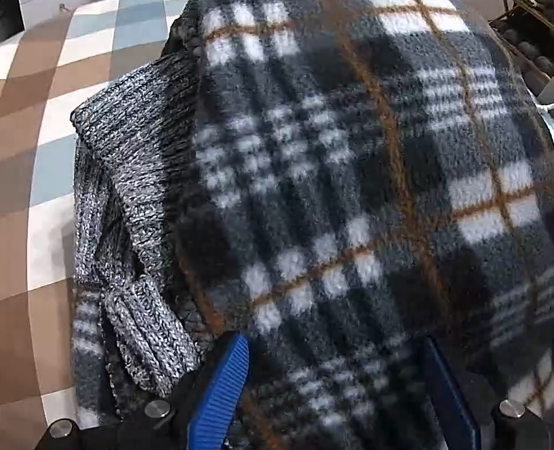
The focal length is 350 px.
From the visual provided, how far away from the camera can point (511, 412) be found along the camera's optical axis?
5.7 centimetres

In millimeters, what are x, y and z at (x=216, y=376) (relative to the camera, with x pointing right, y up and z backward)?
(-17, -40, -87)

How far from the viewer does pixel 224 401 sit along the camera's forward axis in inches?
3.46

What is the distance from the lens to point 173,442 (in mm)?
64

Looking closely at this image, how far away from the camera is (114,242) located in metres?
0.130

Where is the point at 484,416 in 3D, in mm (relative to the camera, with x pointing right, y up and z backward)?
(45, -43, -60)

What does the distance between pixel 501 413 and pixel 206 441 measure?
0.069 meters

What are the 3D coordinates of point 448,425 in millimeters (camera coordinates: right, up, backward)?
(43, -52, -73)

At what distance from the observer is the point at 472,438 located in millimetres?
56

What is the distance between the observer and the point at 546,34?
0.975 meters

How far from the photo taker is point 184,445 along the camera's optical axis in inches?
2.47

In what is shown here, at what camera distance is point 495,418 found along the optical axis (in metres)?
0.059

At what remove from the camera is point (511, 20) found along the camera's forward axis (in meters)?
1.102

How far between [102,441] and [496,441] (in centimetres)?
9.0
